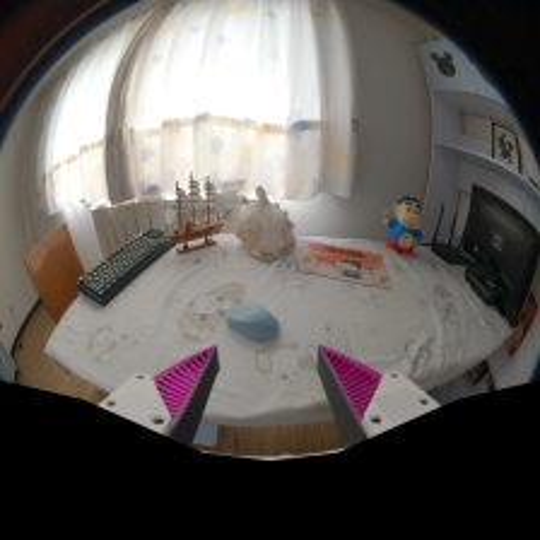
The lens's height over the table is 29.9 centimetres.
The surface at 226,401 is 0.0 centimetres above the table.
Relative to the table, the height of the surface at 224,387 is 0.0 centimetres.
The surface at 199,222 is 8.1 centimetres above the table.
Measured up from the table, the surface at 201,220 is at 8.6 centimetres.
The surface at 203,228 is 6.3 centimetres above the table.
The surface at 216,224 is 6.4 centimetres above the table.
